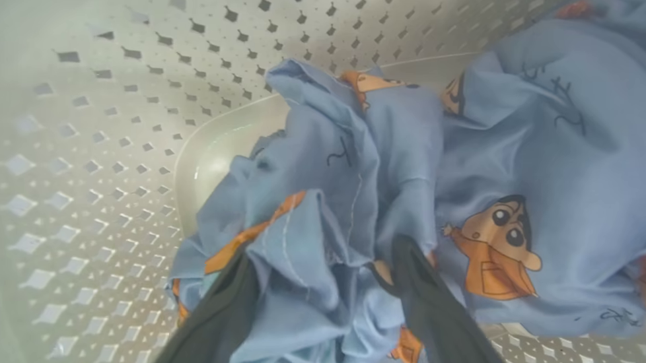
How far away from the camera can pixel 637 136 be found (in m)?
0.082

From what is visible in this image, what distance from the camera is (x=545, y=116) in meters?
0.099

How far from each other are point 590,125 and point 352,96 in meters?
0.072

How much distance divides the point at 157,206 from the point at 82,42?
8.7 centimetres

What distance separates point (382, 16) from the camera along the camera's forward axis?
128mm

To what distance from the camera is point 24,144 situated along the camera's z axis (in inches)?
3.90

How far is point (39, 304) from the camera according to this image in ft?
0.339

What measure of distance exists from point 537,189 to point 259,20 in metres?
0.111

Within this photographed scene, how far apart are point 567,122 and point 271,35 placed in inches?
4.08

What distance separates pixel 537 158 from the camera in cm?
10.4

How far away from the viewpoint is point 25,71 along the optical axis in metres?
0.089

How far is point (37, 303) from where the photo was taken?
0.103 m

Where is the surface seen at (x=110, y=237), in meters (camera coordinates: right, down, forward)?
(-0.085, 0.023, 0.132)

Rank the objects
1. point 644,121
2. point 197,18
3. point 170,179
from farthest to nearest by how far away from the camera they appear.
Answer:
point 170,179
point 197,18
point 644,121

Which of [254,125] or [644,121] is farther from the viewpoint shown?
[254,125]

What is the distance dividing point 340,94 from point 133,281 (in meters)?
0.115

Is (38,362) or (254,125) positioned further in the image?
(254,125)

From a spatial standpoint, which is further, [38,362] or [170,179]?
[170,179]

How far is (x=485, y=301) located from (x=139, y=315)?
14.5 centimetres

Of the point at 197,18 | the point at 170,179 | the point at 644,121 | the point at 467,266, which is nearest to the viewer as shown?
the point at 644,121

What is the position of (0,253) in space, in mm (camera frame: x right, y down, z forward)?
(-94, 21, 95)

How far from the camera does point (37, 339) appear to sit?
0.101m

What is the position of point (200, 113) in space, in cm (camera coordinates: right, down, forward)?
(-5.9, -3.3, 16.1)
